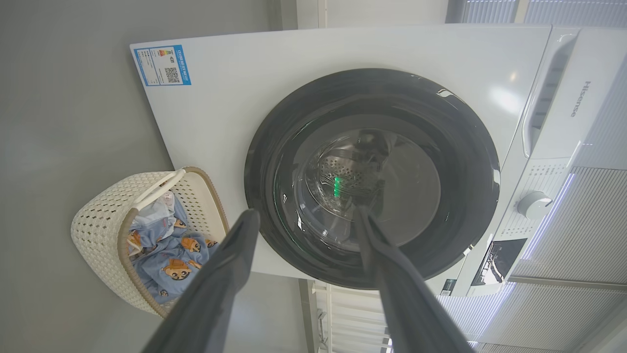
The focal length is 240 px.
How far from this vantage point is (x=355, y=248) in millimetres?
539

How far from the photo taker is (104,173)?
0.416 m

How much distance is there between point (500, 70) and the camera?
0.327 m

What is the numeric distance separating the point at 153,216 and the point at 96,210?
0.085 meters

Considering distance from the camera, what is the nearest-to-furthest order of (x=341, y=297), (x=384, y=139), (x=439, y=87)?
(x=439, y=87), (x=384, y=139), (x=341, y=297)

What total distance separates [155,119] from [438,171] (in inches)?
22.88

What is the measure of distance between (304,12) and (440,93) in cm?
84.0

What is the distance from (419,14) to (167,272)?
1.170 m

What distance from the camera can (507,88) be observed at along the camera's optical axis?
337 millimetres

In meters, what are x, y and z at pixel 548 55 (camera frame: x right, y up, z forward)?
(0.317, 0.153, 0.307)

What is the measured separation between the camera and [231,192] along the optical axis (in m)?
0.547

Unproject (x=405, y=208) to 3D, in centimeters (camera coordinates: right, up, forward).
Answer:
(19.2, -8.1, 50.1)

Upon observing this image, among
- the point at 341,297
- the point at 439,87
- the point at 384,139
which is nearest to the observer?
the point at 439,87

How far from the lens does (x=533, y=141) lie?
0.368 meters

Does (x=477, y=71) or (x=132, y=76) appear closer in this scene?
(x=477, y=71)

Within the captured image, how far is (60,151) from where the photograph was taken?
1.138 ft

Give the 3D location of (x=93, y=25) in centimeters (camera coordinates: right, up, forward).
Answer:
(-36.3, 23.9, 38.2)

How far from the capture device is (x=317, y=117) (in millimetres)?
409

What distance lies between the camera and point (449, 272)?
20.97 inches

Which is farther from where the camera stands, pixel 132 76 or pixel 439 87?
pixel 132 76

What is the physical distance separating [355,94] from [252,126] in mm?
199

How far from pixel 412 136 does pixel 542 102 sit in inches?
7.33

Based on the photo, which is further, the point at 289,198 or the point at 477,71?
the point at 289,198
